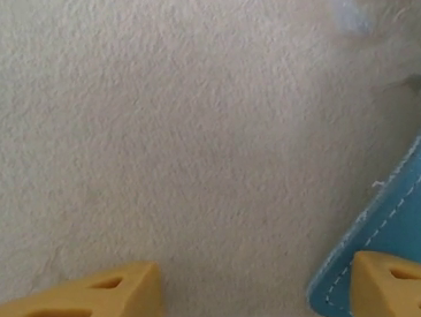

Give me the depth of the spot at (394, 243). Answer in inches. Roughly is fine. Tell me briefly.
3 inches.

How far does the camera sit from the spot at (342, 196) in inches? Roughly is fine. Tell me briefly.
It's about 4 inches away.

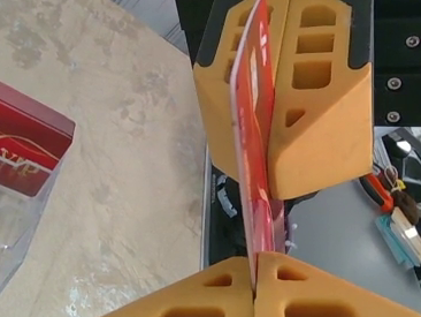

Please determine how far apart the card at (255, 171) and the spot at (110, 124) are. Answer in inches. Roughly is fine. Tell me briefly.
I'd say 17 inches.

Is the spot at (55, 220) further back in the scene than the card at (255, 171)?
yes

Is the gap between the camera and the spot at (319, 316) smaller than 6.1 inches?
yes

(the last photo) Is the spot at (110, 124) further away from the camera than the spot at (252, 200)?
yes

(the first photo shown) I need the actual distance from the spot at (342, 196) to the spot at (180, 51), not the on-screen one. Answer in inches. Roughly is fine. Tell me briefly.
I'd say 2 inches.

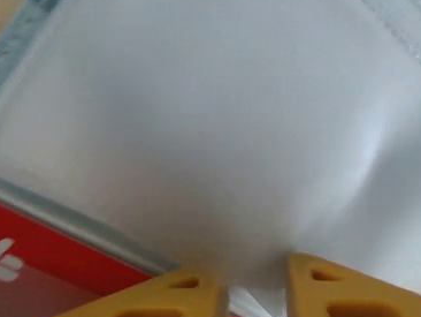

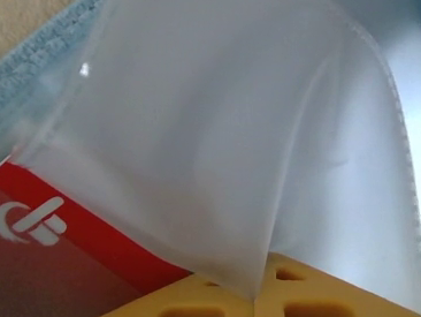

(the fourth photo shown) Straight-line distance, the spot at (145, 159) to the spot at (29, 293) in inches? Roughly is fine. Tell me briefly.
Close to 1 inch.

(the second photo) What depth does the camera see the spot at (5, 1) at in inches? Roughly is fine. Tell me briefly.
It's 19 inches away.

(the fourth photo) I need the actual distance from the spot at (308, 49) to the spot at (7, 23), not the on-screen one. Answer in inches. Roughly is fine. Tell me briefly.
2 inches

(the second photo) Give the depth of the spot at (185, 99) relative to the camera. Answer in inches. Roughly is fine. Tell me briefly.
Approximately 25 inches.

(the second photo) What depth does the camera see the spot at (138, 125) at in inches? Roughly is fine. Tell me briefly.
Looks like 21 inches.

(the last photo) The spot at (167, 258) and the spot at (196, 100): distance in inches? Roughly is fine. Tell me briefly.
Just about 1 inch.

